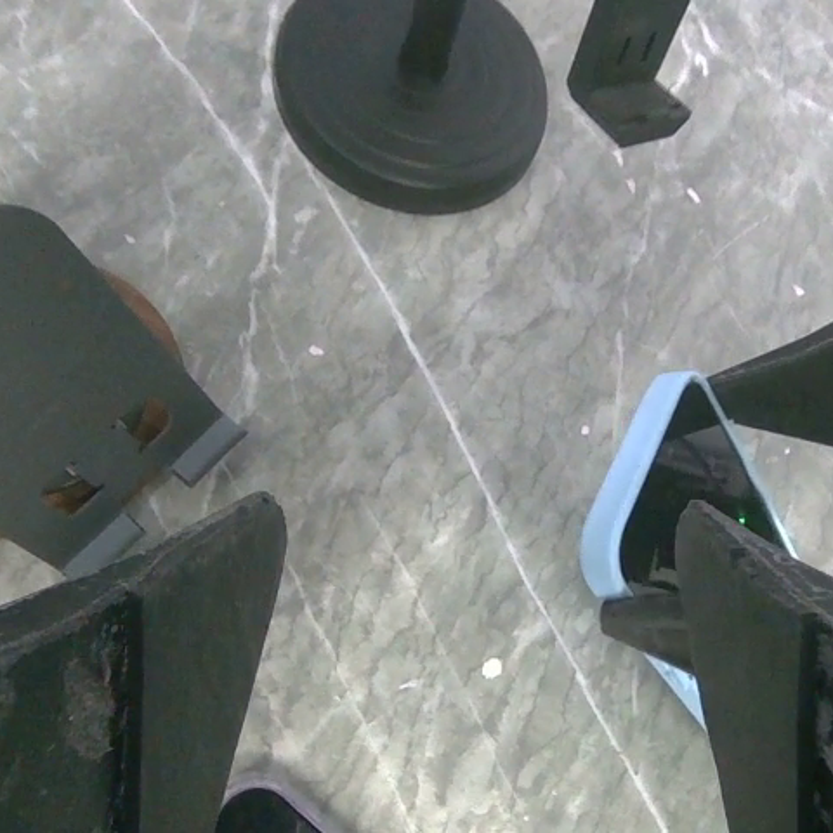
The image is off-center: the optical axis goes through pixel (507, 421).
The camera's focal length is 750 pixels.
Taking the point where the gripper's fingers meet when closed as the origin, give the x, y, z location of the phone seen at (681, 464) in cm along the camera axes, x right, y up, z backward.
(5.6, 0.5, -6.6)

